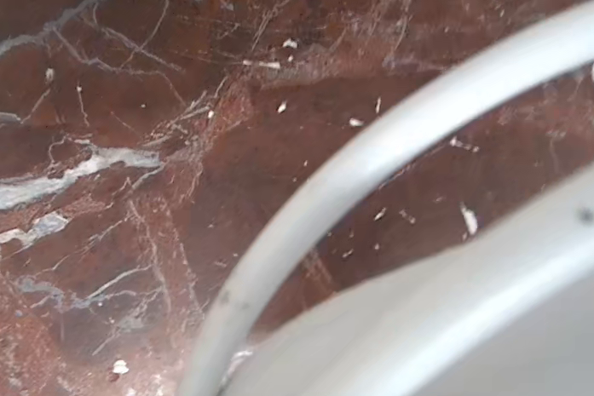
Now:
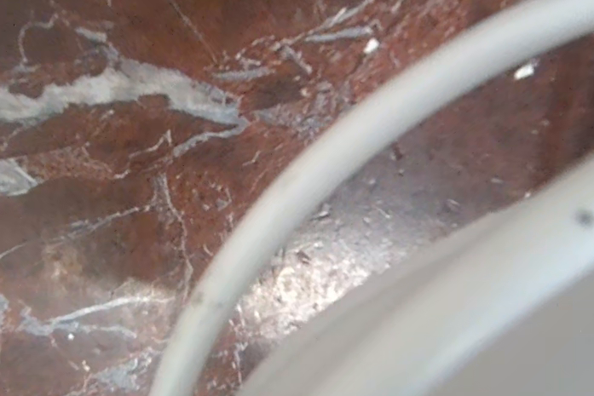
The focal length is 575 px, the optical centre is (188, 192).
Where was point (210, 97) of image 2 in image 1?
[144, 156]
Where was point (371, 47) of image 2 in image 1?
[210, 114]
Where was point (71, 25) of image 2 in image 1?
[72, 139]
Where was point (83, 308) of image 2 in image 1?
[104, 285]
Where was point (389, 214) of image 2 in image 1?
[242, 190]
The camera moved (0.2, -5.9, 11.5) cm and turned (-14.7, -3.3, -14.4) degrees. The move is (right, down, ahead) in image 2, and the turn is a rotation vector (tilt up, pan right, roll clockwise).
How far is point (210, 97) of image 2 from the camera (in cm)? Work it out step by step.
Same point in image 1: (144, 156)
Lens distortion: small, but non-square pixels can throw off triangulation
Estimated depth ≈ 11.7 cm
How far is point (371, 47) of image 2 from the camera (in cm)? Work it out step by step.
Same point in image 1: (210, 114)
Lens distortion: small, but non-square pixels can throw off triangulation
Estimated depth ≈ 11.3 cm
